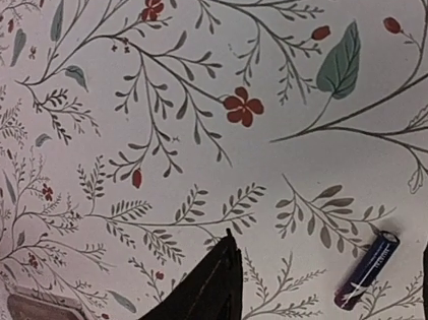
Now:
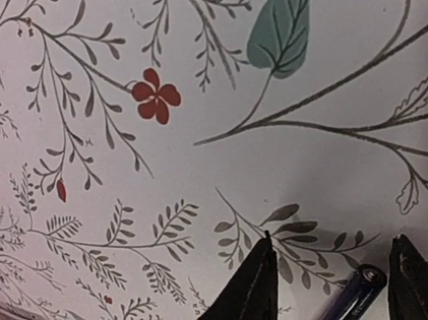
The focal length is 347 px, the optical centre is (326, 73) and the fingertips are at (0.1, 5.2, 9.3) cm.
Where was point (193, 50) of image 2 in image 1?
[277, 76]
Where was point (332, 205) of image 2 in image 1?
[365, 186]
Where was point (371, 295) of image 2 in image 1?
[388, 250]
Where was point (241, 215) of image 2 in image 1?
[298, 194]
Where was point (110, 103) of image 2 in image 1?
[202, 109]
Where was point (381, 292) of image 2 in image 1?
[396, 250]
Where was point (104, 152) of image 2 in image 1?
[189, 147]
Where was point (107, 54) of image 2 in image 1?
[204, 73]
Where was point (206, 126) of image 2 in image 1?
[281, 129]
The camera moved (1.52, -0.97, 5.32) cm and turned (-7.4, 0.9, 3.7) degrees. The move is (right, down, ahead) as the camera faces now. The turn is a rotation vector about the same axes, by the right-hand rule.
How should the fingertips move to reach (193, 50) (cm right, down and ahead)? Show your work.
Match in image 1: (277, 76)
Lens distortion: too large to triangulate
Depth ≈ 9.8 cm
Right of the camera ≈ -4.0 cm
Down from the camera ≈ -0.7 cm
From the fingertips = (right, down, depth) − fingertips = (-4.0, -0.7, 9.8) − (0.1, 5.2, 9.3) = (-4.1, -5.9, 0.5) cm
Between the fingers? no
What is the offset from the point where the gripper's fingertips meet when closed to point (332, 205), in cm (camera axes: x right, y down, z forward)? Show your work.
Match in image 1: (365, 186)
Lens distortion: small
With the camera's turn undone = (365, 186) rotated by (7.4, -0.9, -3.7) degrees = (364, 136)
Parallax in y = 136 − 205 = -69 px
Pixels from centre = 136 − 73 = 63 px
Depth = (focal length × move down − pixels from centre × move ahead) ÷ parallax = (347 × (-0.97) − 63 × 5.32) ÷ (-69) = (-336.59 − 335.16) ÷ (-69) = -671.75 ÷ (-69) = 9.7 cm
Right of the camera ≈ 0.2 cm
Down from the camera ≈ 3.9 cm
From the fingertips = (right, down, depth) − fingertips = (0.2, 3.9, 9.7) − (0.1, 5.2, 9.3) = (0.1, -1.3, 0.4) cm
Between the fingers? maybe
